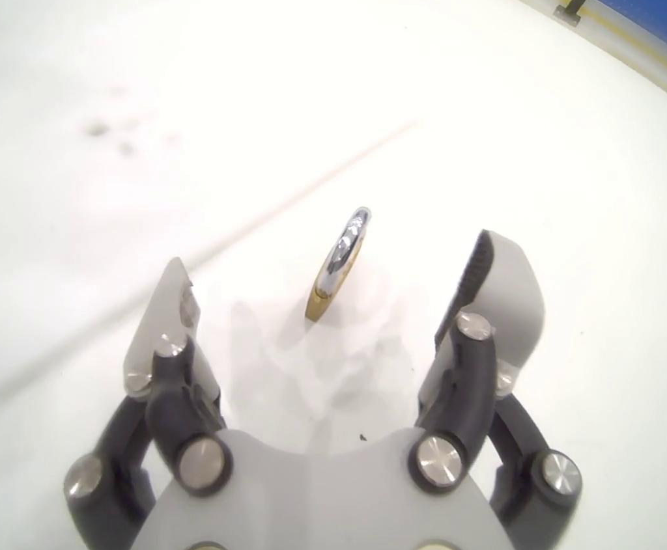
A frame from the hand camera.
dist the spot at pixel (417, 254) to the spot at pixel (586, 202) (cm)	14.4
Distance (the spot at pixel (94, 377), the spot at pixel (241, 127)) (cm)	15.6
depth at the spot at pixel (586, 202) (cm)	21.6
more remote of the spot at pixel (241, 127) and the spot at pixel (373, 344)	spot at pixel (241, 127)
farthest of the spot at pixel (94, 377) and the spot at pixel (642, 162)	spot at pixel (642, 162)
farther item, the spot at pixel (417, 254) vs the spot at pixel (637, 75)	spot at pixel (637, 75)
the spot at pixel (637, 75) ↔ the spot at pixel (642, 162) distance (cm)	13.4
